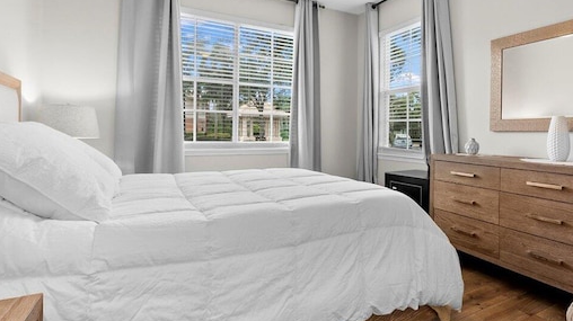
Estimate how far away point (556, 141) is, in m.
2.21
